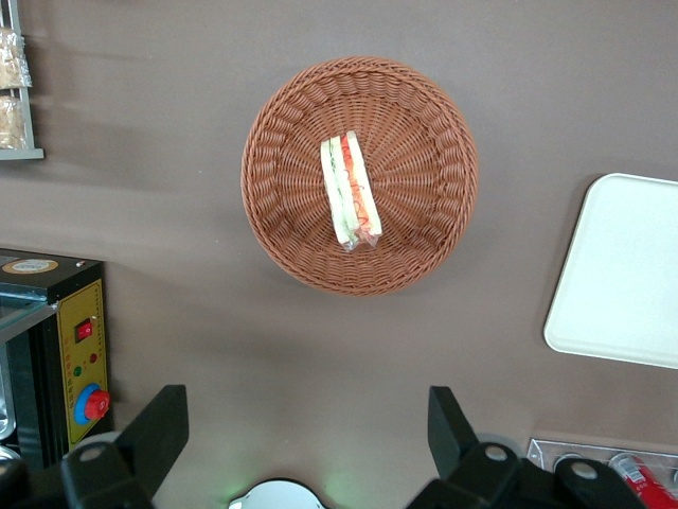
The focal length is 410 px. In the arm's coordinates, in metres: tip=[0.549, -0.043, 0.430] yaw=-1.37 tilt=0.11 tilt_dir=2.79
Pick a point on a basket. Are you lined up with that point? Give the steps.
Basket: pixel (429, 175)
Going straight down, the gripper lands at: (344, 237)
Offset right in the image ≈ 0.109 m
Offset up in the image ≈ 0.060 m
Image right, in the arm's axes = (cos(yaw), sin(yaw)) = (cos(-1.37), sin(-1.37)) = (0.199, -0.980)
Image up, in the arm's axes = (-sin(yaw), cos(yaw)) = (0.980, 0.199)
Move = offset right · image right + offset up · image up = 0.109 · (0.199, -0.980) + 0.060 · (0.980, 0.199) = (0.080, -0.095) m
Goal = tip + move = (0.549, -0.043) + (0.080, -0.095) = (0.629, -0.138) m
Distance to move = √(0.080² + (-0.095)²) = 0.124 m
Lined up (within 0.02 m)? 0.124 ≥ 0.02, so no
